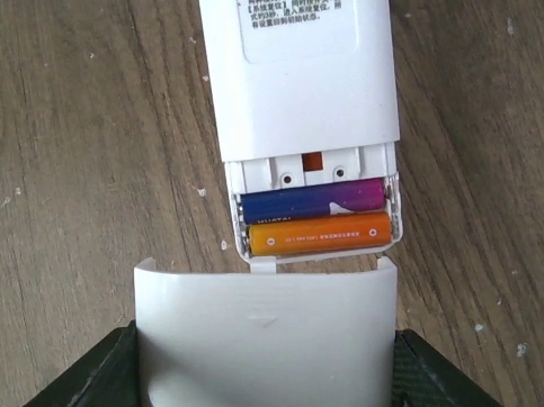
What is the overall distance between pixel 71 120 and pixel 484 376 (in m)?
0.271

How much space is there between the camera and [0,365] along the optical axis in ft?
0.790

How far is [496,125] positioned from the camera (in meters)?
0.246

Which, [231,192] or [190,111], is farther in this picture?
[190,111]

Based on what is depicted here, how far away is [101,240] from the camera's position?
249 mm

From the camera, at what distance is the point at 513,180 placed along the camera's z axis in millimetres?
241

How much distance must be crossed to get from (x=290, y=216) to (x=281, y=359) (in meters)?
0.052

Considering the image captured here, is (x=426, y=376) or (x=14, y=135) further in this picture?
(x=14, y=135)

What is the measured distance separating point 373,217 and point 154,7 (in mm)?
215

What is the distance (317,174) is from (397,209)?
0.026 m

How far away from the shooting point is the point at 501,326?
0.230 m

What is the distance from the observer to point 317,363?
85mm

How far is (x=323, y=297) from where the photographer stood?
8.3 cm

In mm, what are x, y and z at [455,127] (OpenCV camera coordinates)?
(104, -43, 247)

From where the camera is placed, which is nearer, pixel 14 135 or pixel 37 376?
pixel 37 376

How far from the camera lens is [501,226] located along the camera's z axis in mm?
238

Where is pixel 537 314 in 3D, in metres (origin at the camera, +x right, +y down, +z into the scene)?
(0.140, 0.058, 0.230)

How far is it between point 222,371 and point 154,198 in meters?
0.178

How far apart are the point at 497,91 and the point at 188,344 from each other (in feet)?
0.778

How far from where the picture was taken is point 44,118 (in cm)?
26.2

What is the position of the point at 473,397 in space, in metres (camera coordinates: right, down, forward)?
(0.029, 0.028, 0.064)

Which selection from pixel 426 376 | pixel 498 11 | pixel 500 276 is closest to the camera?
pixel 426 376

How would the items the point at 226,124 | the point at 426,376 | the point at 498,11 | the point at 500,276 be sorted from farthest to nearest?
the point at 498,11 > the point at 500,276 > the point at 226,124 > the point at 426,376
